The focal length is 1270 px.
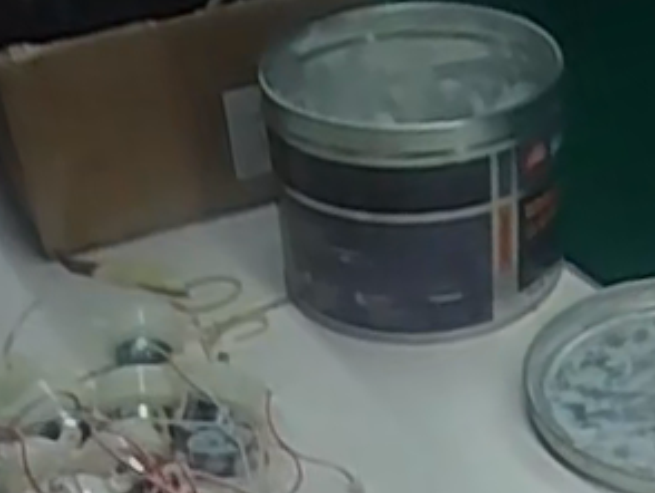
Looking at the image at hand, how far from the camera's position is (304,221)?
1.752 ft

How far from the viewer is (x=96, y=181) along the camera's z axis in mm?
607

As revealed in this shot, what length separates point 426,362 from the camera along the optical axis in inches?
21.08

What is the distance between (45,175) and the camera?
0.601 m

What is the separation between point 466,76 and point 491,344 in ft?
0.472

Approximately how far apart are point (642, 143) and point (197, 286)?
81.6 centimetres

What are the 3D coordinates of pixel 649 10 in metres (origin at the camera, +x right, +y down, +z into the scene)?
(0.273, -0.200, 1.074)

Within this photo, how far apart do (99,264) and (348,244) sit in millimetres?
138

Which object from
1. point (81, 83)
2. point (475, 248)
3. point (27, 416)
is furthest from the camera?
point (81, 83)

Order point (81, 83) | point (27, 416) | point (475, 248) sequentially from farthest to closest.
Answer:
1. point (81, 83)
2. point (475, 248)
3. point (27, 416)

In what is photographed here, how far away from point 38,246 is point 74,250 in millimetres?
17

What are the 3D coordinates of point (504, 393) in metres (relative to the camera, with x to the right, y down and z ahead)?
(0.071, 0.059, 0.505)

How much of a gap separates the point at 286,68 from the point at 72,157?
4.21 inches

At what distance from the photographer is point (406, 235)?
519mm

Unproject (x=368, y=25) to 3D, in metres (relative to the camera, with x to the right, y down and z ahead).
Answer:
(0.020, -0.103, 0.607)

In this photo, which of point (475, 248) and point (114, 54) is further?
point (114, 54)

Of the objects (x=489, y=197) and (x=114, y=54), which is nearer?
(x=489, y=197)

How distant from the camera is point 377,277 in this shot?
0.532m

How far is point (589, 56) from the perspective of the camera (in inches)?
42.52

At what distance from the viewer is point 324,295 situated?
548 millimetres

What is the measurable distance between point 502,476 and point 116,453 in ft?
0.455

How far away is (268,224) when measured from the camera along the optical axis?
63.0cm

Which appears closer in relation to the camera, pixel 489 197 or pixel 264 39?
pixel 489 197
